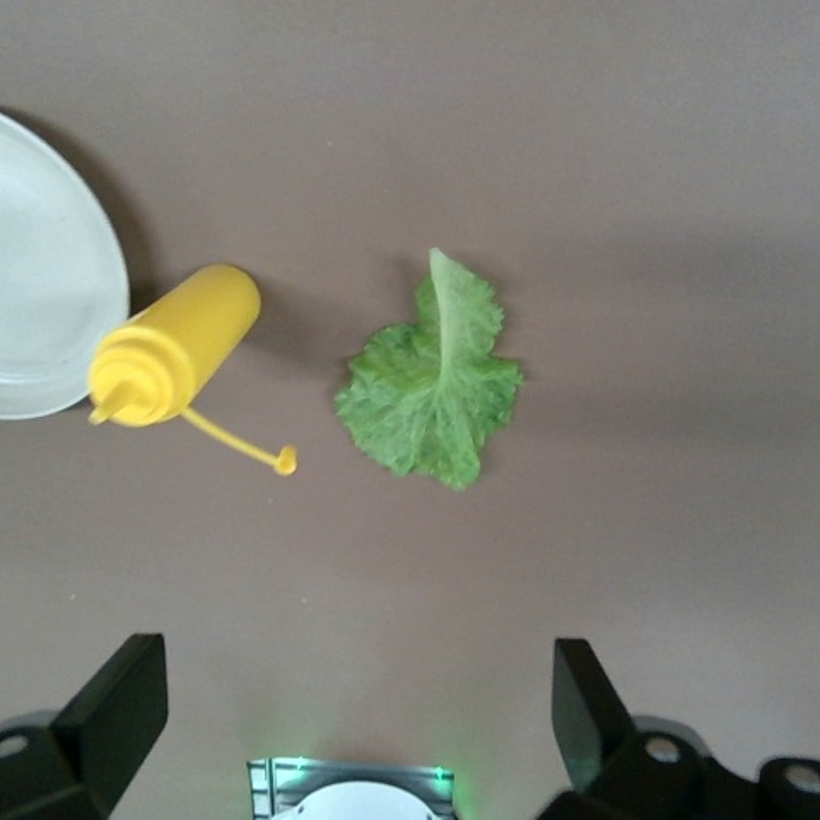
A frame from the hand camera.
Q1. which way from the gripper is the yellow squeeze bottle in the image, left or right?
(A) left (B) right
A1. A

Q2. Find the green lettuce leaf in the image. Is the yellow squeeze bottle to the right or left of it?
(A) right (B) left
A2. B

Q3. Suppose the gripper extends 20 in forward. Do the fingertips end up beyond the point level with the green lettuce leaf?
(A) No (B) Yes
A3. B

Q4. do the fingertips overshoot the yellow squeeze bottle when the gripper goes 8.7 in forward?
(A) No (B) Yes
A4. B

